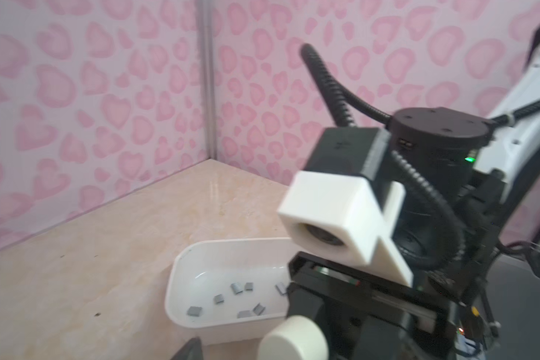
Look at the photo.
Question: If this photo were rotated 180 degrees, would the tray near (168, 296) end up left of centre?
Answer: no

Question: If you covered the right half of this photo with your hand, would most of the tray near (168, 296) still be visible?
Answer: yes

